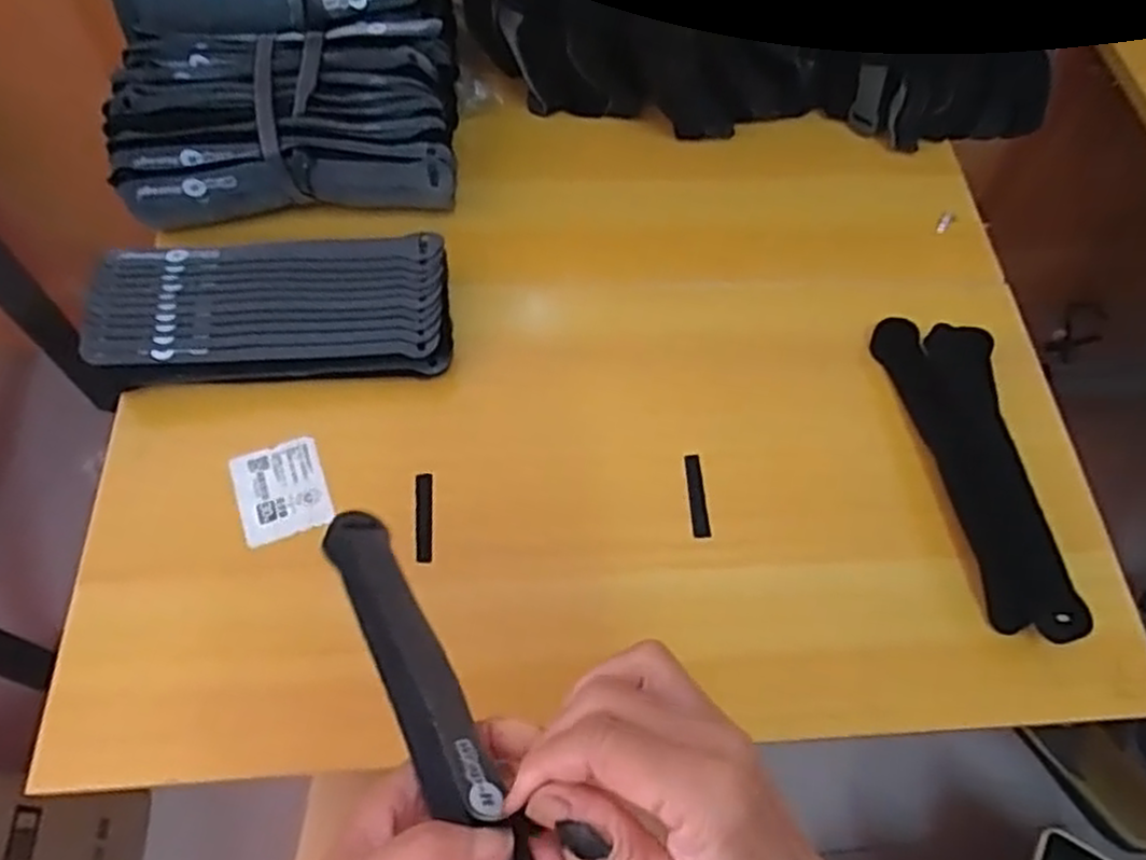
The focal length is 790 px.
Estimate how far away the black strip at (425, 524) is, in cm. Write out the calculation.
Opposite edges: (424, 473), (424, 563)
Actual size: about 5.2 cm
Apparent size = 563 - 473 = 90 px
Depth = focal length * actual size / apparent size = 790 * 5.2 / 90 = 45.6 cm
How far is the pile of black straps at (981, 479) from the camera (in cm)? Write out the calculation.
Opposite edges: (911, 322), (1055, 643)
Actual size: about 21.3 cm
Apparent size = sqrt((1055 - 911)^2 + (643 - 322)^2) = 352 px
Depth = focal length * actual size / apparent size = 790 * 21.3 / 352 = 47.8 cm
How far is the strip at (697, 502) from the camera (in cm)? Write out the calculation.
Opposite edges: (691, 454), (702, 539)
Actual size: about 5.2 cm
Apparent size = sqrt((702 - 691)^2 + (539 - 454)^2) = 86 px
Depth = focal length * actual size / apparent size = 790 * 5.2 / 86 = 47.8 cm
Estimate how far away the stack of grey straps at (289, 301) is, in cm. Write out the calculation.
Opposite edges: (83, 317), (448, 303)
Actual size: about 22.6 cm
Apparent size = sqrt((448 - 83)^2 + (317 - 303)^2) = 365 px
Depth = focal length * actual size / apparent size = 790 * 22.6 / 365 = 48.9 cm
